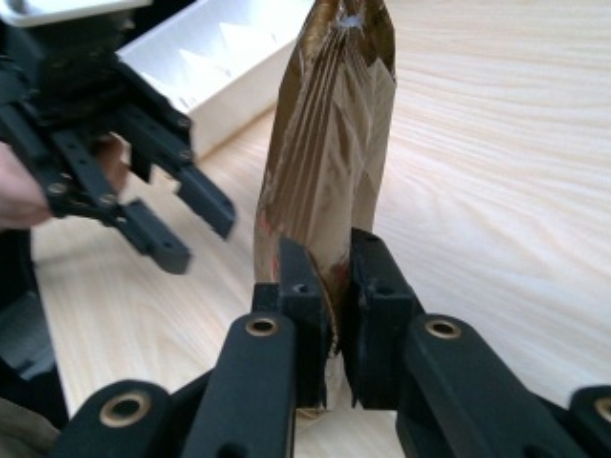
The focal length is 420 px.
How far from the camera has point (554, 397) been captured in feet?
0.55

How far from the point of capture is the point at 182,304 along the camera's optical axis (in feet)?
0.91

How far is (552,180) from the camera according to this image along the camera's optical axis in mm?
238

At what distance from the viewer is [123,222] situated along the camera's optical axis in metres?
0.20

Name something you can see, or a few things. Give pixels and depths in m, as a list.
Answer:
- crinkled gold foil (331, 151): 0.087 m

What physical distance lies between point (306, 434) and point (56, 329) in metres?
0.23

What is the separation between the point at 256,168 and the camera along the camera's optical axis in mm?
355

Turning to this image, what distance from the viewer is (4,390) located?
1.320ft

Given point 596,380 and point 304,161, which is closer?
point 304,161

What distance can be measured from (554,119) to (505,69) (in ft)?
0.25

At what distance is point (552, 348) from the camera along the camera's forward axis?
0.18m

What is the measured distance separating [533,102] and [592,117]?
0.04 m

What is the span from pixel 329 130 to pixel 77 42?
0.570ft

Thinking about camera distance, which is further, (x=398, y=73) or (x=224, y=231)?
(x=398, y=73)

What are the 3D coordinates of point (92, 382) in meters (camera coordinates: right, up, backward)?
(-0.137, -0.099, -0.258)

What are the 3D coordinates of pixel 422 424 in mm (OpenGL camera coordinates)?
(20, -33, -71)

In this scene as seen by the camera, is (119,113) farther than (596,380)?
Yes

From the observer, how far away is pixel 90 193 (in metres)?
0.19
